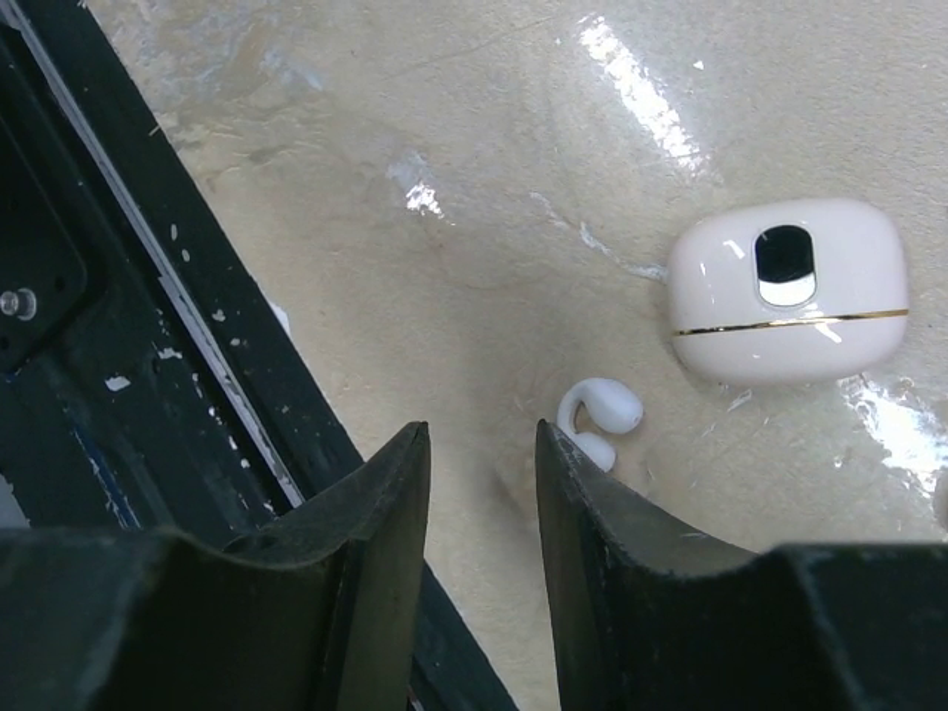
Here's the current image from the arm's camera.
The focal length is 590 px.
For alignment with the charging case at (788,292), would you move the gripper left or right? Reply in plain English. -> To grasp the charging case at (788,292), the jaws have to slide right.
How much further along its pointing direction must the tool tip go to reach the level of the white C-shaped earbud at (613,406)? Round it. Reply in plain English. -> Counting only the direction the gripper points, the white C-shaped earbud at (613,406) is ahead of the jaw tips by 0.01 m.
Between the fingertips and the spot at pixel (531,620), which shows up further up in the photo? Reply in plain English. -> The fingertips are further up in the photo.
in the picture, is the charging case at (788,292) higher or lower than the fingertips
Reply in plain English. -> In the picture, the charging case at (788,292) appears higher than the fingertips.
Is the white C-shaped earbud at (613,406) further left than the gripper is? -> No
